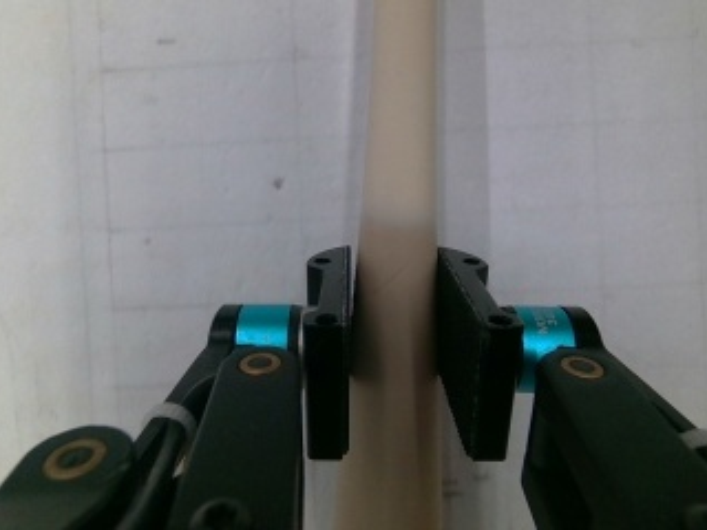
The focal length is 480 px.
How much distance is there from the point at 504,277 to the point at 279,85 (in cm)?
7.1

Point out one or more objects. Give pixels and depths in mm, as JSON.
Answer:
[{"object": "handle", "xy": [398, 166], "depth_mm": 93}]

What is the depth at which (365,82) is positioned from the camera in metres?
0.114

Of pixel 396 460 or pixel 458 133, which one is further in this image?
pixel 458 133

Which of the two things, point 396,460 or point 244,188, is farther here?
point 244,188

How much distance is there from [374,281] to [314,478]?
45 mm

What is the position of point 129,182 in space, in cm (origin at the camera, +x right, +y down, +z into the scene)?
(-5.4, -2.0, 11.5)

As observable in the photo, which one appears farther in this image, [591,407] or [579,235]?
[579,235]

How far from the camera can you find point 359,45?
4.48 inches

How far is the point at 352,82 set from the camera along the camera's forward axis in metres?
0.114

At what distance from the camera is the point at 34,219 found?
0.116 meters

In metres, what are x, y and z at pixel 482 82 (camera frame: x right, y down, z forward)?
(0.030, -0.043, 0.113)

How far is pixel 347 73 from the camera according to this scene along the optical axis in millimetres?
114

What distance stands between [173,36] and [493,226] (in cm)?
8.9

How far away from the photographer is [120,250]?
4.56 inches

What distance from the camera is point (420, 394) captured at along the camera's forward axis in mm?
89

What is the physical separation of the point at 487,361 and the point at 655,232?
6.9 cm

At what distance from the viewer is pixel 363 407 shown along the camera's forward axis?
9.0 cm
